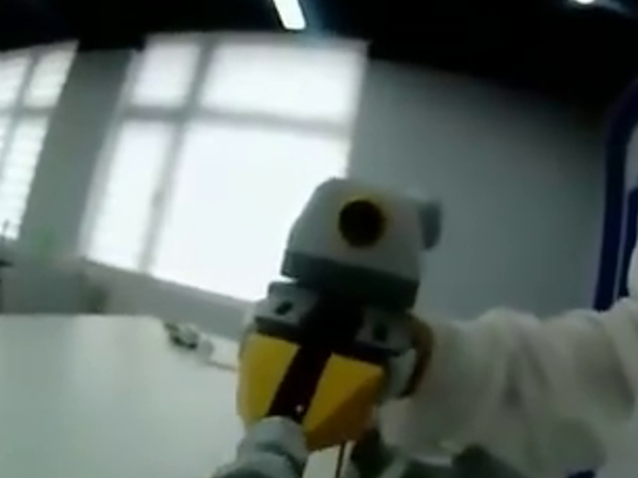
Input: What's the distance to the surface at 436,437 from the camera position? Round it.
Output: 32 cm
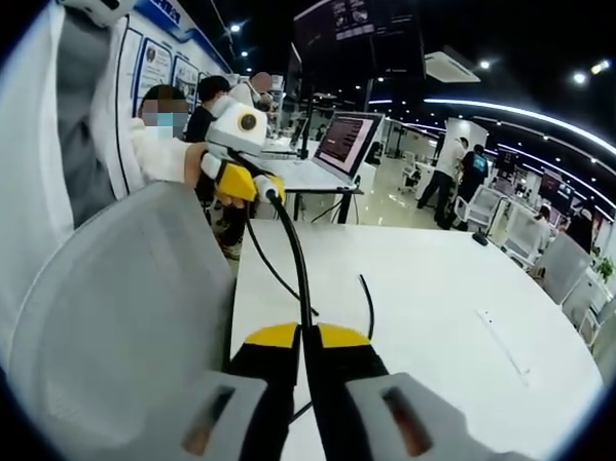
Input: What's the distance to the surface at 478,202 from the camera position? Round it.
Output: 205 cm
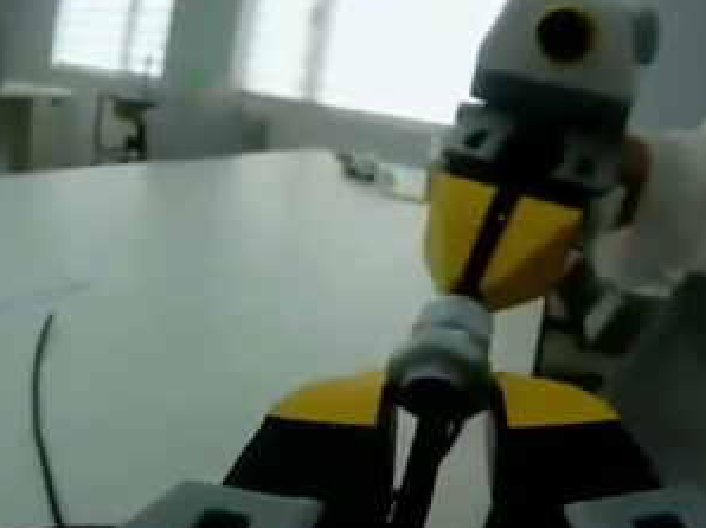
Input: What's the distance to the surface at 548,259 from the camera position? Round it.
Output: 16 cm
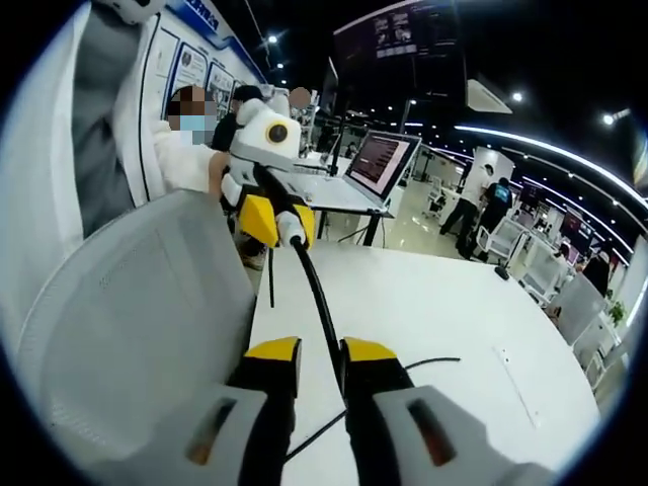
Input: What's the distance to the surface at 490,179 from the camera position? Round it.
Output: 246 cm
